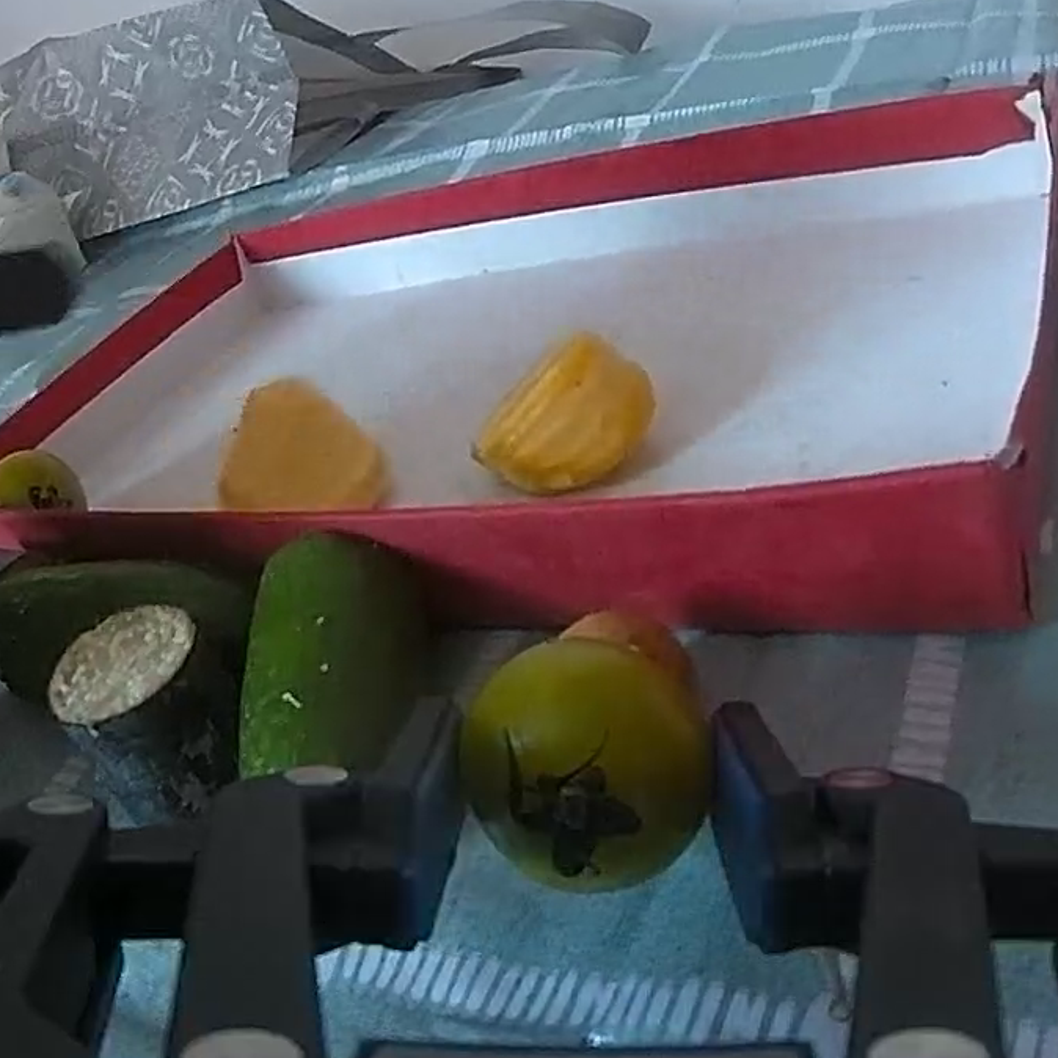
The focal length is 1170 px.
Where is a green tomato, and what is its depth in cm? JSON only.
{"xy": [581, 738], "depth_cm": 12.3}
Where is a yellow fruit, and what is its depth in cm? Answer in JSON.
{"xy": [581, 413], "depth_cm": 26.0}
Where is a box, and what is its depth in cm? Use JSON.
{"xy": [842, 292], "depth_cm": 31.0}
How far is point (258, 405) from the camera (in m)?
0.296
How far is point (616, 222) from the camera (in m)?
0.383
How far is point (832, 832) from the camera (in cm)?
9.5
